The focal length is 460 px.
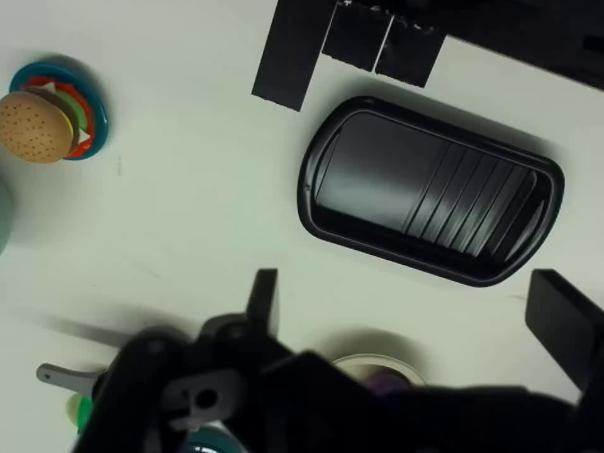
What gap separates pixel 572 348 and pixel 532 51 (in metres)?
0.373

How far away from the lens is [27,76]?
0.457 metres

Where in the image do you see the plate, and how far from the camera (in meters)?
[355, 363], 0.567 meters

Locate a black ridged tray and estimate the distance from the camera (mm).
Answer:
(431,188), 476 mm

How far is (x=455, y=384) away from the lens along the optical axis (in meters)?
0.599

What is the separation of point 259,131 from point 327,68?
9.2 centimetres

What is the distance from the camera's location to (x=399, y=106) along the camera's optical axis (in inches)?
17.18

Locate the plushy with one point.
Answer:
(387, 381)

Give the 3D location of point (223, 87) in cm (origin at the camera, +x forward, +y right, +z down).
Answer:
(45.5, -7.7, -13.7)

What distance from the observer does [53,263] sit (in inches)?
22.38

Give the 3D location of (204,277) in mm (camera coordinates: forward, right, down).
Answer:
(559, -118, 62)

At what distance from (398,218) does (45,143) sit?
353mm

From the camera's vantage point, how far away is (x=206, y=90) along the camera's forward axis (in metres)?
0.459

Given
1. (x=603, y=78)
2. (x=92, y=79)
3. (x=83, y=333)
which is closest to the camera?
(x=603, y=78)

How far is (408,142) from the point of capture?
0.456m

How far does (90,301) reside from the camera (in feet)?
1.935

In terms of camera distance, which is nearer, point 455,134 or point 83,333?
point 455,134

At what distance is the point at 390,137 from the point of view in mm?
455

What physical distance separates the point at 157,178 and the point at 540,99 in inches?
15.58

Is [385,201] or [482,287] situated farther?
[482,287]
